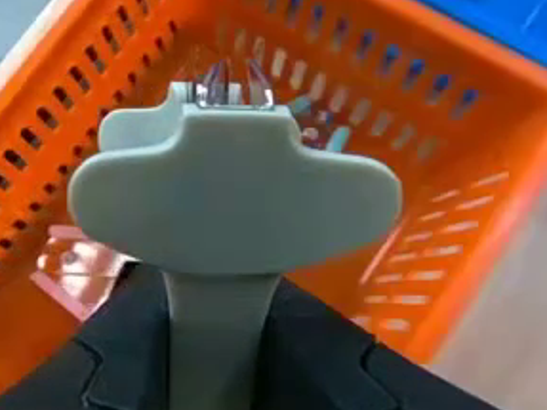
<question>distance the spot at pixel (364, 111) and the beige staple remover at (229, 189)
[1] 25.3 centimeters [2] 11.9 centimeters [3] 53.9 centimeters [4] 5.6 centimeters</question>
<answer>2</answer>
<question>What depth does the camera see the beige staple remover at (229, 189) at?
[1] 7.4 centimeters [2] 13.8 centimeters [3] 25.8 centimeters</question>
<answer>1</answer>
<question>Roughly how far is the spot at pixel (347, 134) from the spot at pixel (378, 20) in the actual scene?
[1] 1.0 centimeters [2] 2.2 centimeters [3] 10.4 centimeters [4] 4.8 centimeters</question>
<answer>4</answer>
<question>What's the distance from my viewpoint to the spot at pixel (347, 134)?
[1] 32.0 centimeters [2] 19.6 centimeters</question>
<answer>2</answer>
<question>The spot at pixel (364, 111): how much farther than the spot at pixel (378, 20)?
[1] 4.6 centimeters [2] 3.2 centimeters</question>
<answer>2</answer>
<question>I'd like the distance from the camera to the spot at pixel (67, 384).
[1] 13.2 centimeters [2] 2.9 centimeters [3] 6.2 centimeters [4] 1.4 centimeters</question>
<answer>3</answer>
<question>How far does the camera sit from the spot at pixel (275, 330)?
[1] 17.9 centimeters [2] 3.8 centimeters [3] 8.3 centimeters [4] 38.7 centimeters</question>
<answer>3</answer>
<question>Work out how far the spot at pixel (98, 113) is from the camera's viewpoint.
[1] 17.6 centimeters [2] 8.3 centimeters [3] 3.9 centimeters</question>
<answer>1</answer>
